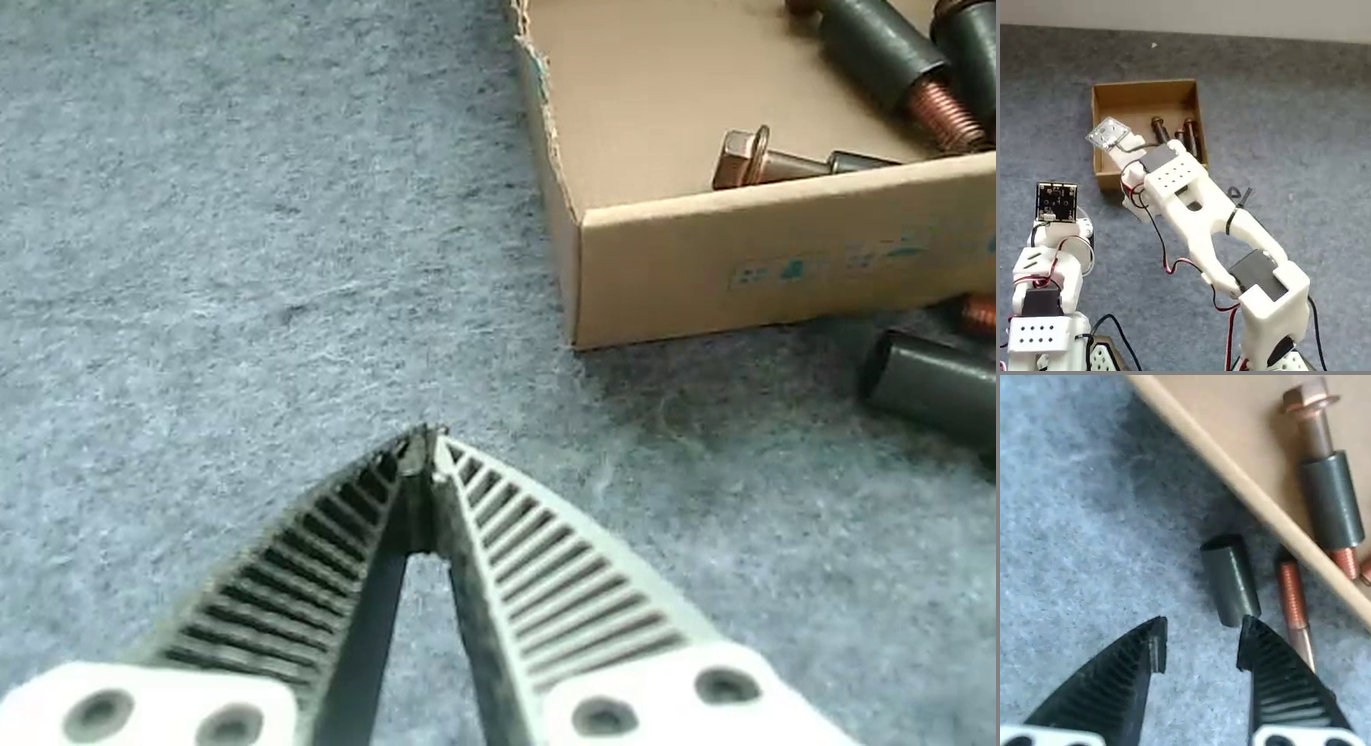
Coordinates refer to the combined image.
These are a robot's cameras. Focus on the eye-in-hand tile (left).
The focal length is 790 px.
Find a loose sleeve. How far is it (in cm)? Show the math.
Position in the image: (954, 386)
Endpoints: (940, 431), (966, 352)
Span in pixels = √((966 - 940)² + (431 - 352)²) = 83 px
Physical span ≈ 1.7 cm
Distance from the camera = focal length · physical span / span in pixels = 790 · 1.7 / 83 = 16.2 cm
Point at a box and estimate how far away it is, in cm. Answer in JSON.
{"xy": [762, 255], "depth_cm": 15.9}
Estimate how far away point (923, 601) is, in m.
0.156
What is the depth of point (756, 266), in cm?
16.3
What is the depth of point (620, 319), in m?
0.178
